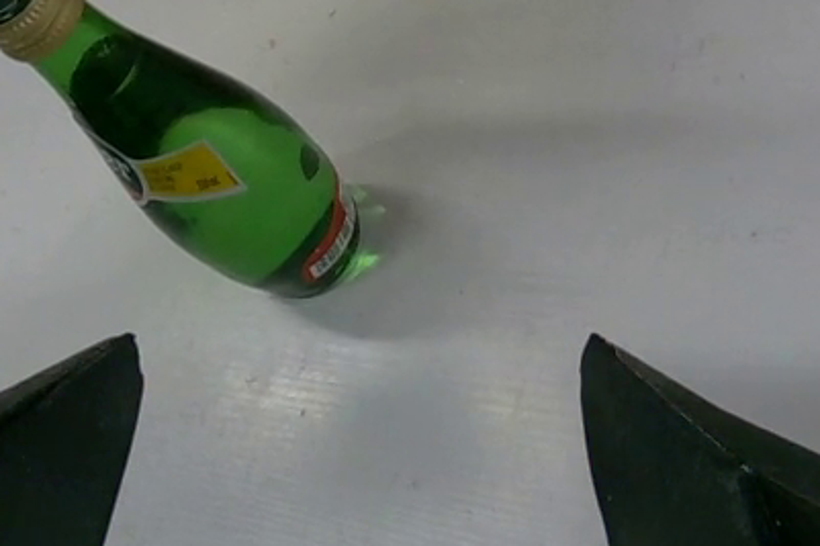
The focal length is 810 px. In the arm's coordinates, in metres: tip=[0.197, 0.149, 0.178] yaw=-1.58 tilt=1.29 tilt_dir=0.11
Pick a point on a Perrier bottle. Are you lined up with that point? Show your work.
Perrier bottle: pixel (219, 168)
Spot straight below the gripper: (557, 479)
Offset right in the image ≈ -0.087 m
Offset up in the image ≈ 0.096 m
Image right, in the arm's axes = (cos(yaw), sin(yaw)) = (cos(-1.58), sin(-1.58)) = (-0.009, -1.000)
Image up, in the arm's axes = (-sin(yaw), cos(yaw)) = (1.000, -0.009)
Move = offset right × image right + offset up × image up = -0.087 × (-0.009, -1.000) + 0.096 × (1.000, -0.009) = (0.097, 0.086) m
Goal = tip + move = (0.197, 0.149) + (0.097, 0.086) = (0.294, 0.235) m
Length of the move = √(0.097² + 0.086²) = 0.130 m
Lined up (within 0.02 m)? 0.130 ≥ 0.02, so no
